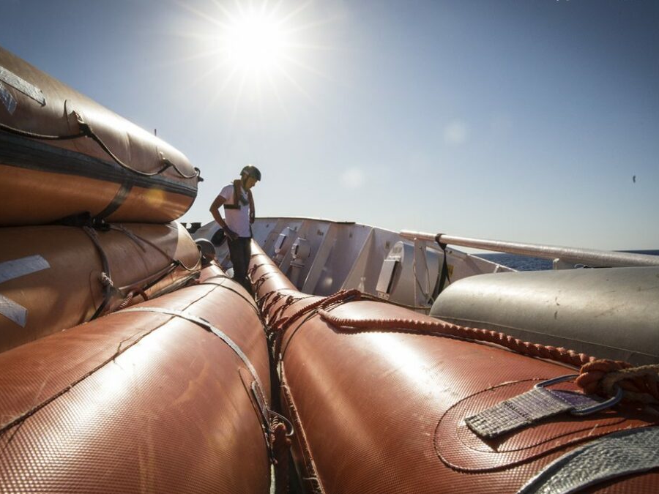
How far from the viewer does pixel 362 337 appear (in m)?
1.37

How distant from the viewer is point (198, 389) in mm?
1090

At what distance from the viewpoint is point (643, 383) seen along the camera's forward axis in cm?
68

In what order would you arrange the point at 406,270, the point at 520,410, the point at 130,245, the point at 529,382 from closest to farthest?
the point at 520,410 < the point at 529,382 < the point at 130,245 < the point at 406,270

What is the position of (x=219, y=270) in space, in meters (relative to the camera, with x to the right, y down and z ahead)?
(-1.29, 0.28, 3.96)

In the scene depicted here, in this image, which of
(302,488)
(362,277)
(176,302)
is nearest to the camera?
(302,488)

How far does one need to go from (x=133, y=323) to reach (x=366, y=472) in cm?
104

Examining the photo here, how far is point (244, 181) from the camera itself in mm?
4392

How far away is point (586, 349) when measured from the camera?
1075mm

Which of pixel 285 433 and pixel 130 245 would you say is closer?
pixel 285 433

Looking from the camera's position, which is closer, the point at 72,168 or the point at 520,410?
the point at 520,410

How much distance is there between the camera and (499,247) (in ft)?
7.09

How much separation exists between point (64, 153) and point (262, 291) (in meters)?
2.08

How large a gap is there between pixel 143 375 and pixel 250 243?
3.76 m

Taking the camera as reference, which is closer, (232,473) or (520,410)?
(520,410)

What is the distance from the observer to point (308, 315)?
6.48 feet

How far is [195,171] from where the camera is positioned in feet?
12.5

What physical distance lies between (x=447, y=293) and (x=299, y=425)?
3.24 ft

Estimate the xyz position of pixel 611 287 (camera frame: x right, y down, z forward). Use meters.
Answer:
(1.01, 0.14, 1.12)

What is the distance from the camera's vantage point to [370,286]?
15.0ft

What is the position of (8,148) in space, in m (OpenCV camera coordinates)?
(-1.44, -0.44, 1.55)

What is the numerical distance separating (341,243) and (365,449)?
479 cm

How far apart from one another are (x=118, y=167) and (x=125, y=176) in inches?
3.6
